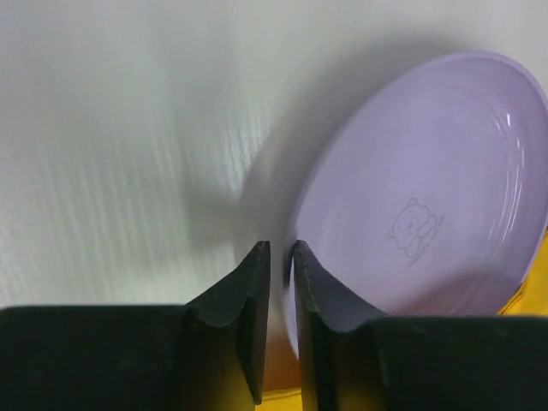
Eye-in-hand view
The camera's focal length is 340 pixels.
Distance of the point at (86, 263) from the lens (centimeters)? Answer: 13.2
Looking at this photo, what's the depth of the point at (418, 272) (centimeters)? Answer: 19.5
Can you tell how far the point at (28, 197) is from the camera (centimeters)? Answer: 11.8
What's the depth of the point at (479, 254) in this frame (centimeters)? Answer: 21.2
